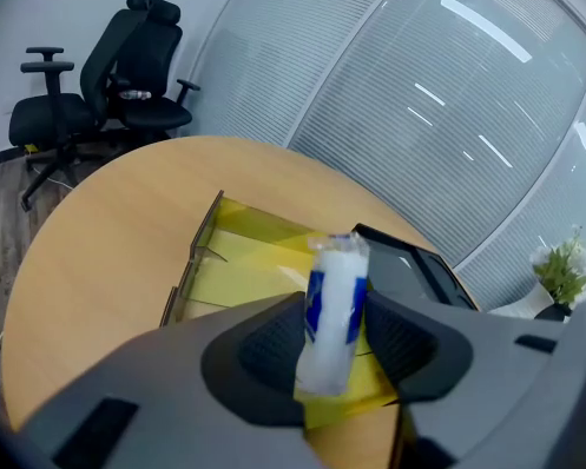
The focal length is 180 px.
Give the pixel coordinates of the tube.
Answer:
[334,314]

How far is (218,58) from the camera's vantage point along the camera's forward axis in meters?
0.846

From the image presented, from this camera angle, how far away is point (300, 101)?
0.737m

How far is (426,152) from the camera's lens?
562 mm

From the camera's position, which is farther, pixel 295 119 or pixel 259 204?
pixel 295 119

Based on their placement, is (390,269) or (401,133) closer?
(390,269)

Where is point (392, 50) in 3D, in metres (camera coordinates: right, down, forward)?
(0.386, -0.781, 0.433)

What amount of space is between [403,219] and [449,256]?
0.331 meters

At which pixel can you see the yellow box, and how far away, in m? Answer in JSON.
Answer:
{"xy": [243, 259], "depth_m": 0.210}

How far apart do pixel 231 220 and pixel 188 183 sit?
106 millimetres

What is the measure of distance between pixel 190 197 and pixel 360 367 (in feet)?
0.951

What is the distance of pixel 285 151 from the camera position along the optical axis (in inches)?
21.72

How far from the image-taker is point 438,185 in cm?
58.9

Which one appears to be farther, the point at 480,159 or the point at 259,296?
the point at 480,159

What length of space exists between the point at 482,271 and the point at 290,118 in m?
1.276

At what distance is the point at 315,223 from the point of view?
1.089 ft

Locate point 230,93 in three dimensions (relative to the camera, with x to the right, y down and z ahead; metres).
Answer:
(-0.436, -0.862, 0.915)

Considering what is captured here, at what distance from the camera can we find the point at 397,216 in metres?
0.665

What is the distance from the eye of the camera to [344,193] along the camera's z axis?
53.3 centimetres
